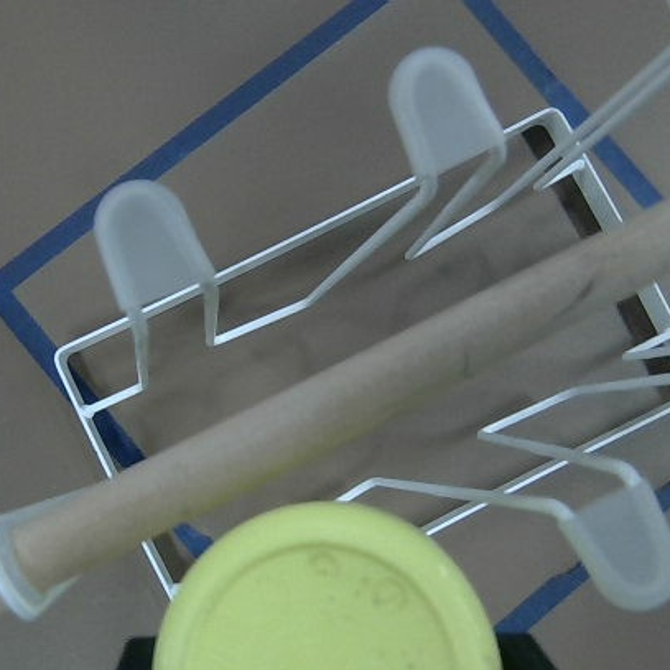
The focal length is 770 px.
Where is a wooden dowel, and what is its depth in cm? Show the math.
Location: (344, 402)
Edge pixels: (399, 335), (429, 395)
Span in the image = √((429 - 399)² + (395 - 335)²) = 67 px
Actual span ≈ 1.2 cm
Distance = focal length · actual span / span in the image = 770 · 1.2 / 67 = 13.8 cm
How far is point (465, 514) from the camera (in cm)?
30.6
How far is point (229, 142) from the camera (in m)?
0.313
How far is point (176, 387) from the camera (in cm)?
30.6
